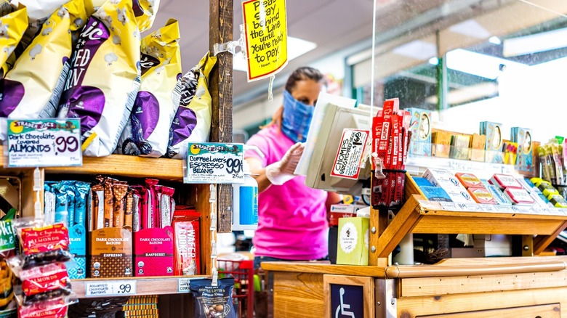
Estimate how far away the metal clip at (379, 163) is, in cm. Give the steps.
Edges: (375, 152), (380, 178)
True size ≈ 9.9 cm
Size in pixels = √((380 - 375)² + (178 - 152)²) = 26 px
Focal length ≈ 550 px
Distance = focal length × true size / size in pixels = 550 × 9.9 / 26 = 209.4 cm
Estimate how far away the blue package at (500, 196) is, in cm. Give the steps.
Edges: (489, 184), (508, 205)
True size ≈ 11.7 cm
Size in pixels = √((508 - 489)² + (205 - 184)²) = 28 px
Distance = focal length × true size / size in pixels = 550 × 11.7 / 28 = 229.8 cm
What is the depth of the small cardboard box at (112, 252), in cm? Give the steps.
Edges: (109, 227), (109, 278)
True size ≈ 14.5 cm
Size in pixels = 278 - 227 = 51 px
Distance = focal length × true size / size in pixels = 550 × 14.5 / 51 = 156.4 cm
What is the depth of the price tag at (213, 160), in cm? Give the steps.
Edges: (184, 164), (244, 164)
True size ≈ 18.3 cm
Size in pixels = 244 - 184 = 60 px
Distance = focal length × true size / size in pixels = 550 × 18.3 / 60 = 167.8 cm
